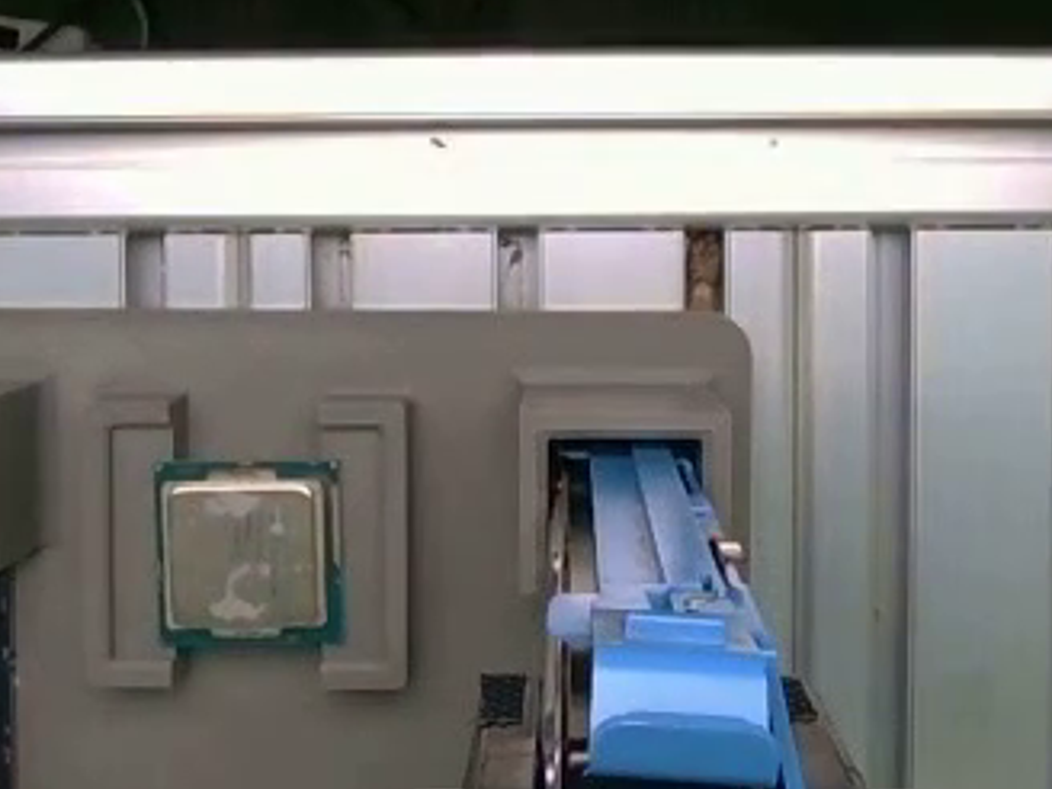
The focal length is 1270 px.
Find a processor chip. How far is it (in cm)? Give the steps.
Location: (245, 530)
Endpoints: (158, 554), (335, 554)
Size in the image = 335 − 158 = 177 px
Physical size ≈ 3.5 cm
Depth = focal length × physical size / size in the image = 1270 × 3.5 / 177 = 25.1 cm
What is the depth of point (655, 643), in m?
0.138
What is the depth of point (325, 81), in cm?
26.9
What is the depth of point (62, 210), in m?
0.270
